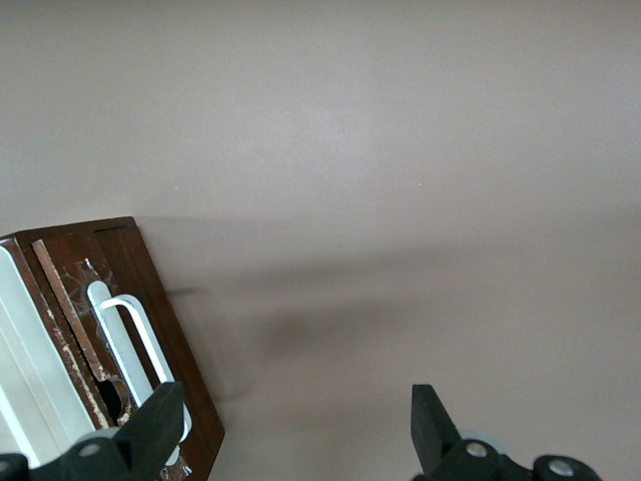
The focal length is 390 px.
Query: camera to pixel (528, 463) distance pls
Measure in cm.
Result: 62.0 centimetres
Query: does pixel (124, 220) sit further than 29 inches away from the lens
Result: no
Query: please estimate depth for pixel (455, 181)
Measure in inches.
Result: 21.0 inches
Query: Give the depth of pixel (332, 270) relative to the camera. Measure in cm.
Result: 55.5 centimetres
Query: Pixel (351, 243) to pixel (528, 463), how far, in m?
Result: 0.463 metres
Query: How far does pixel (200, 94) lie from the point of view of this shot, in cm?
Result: 50.7 centimetres
